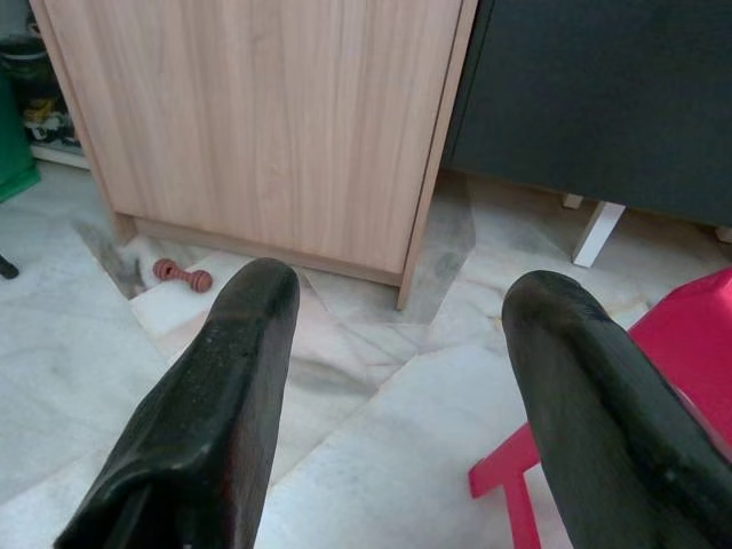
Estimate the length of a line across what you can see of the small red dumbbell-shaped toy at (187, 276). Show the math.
Actual size ≈ 11.0 cm
Edges: (153, 265), (211, 285)
Apparent size = sqrt((211 - 153)^2 + (285 - 265)^2) = 61 px
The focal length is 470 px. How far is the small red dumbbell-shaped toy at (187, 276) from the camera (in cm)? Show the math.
Depth = focal length * actual size / apparent size = 470 * 11.0 / 61 = 84.8 cm
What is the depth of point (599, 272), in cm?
99.8
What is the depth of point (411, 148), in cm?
64.2
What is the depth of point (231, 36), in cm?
58.6
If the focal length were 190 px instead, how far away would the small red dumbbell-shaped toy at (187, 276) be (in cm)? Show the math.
Depth = focal length * actual size / apparent size = 190 * 11.0 / 61 = 34.3 cm
